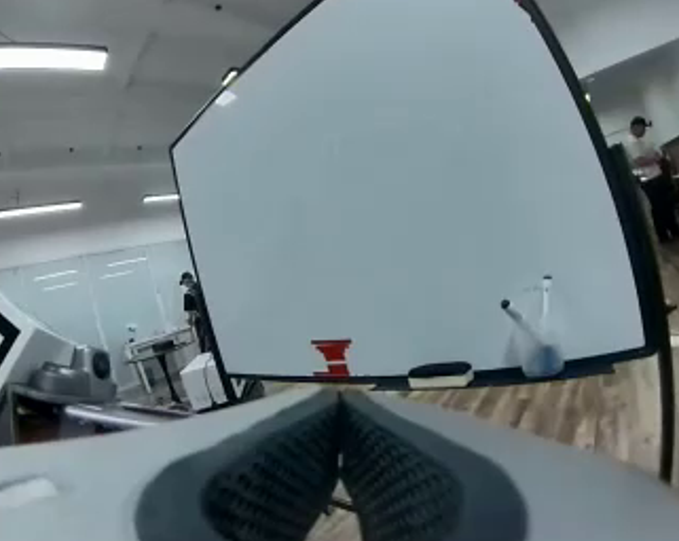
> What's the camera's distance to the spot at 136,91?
3011 mm
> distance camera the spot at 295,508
86 mm
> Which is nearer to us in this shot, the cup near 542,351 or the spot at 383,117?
The cup near 542,351
